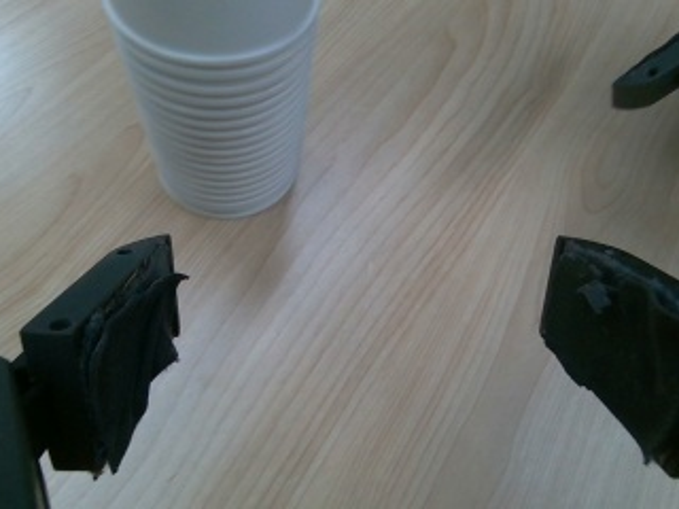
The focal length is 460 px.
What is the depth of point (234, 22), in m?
0.135
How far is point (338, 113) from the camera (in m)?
0.262
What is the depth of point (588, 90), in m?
0.291
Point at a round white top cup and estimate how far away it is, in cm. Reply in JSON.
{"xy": [200, 32], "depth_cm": 13.6}
